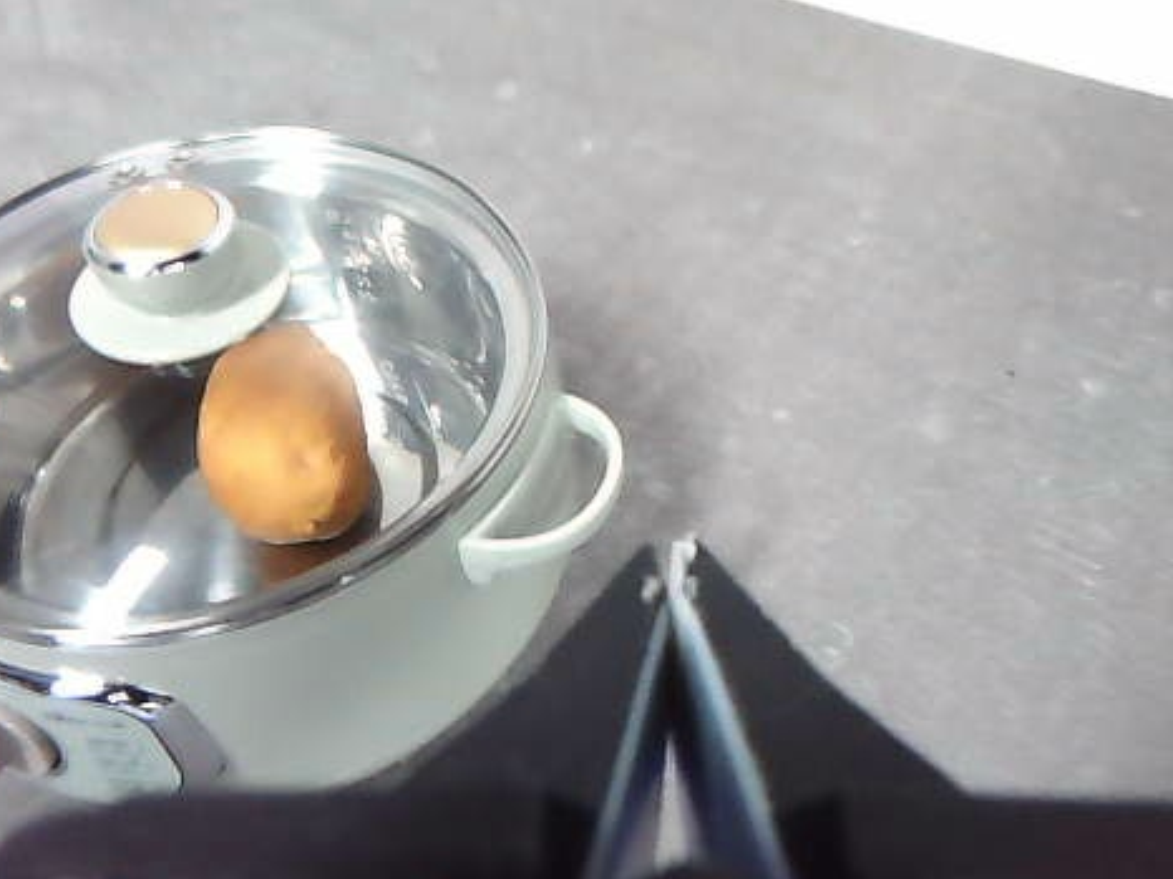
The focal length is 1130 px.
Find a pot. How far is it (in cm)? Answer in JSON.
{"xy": [112, 646], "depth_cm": 32.8}
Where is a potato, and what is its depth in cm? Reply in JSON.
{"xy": [285, 464], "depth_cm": 41.6}
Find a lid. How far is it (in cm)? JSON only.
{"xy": [33, 502], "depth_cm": 45.8}
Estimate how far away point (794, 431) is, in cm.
55.4
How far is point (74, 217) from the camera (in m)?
0.450
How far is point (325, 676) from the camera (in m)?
0.359
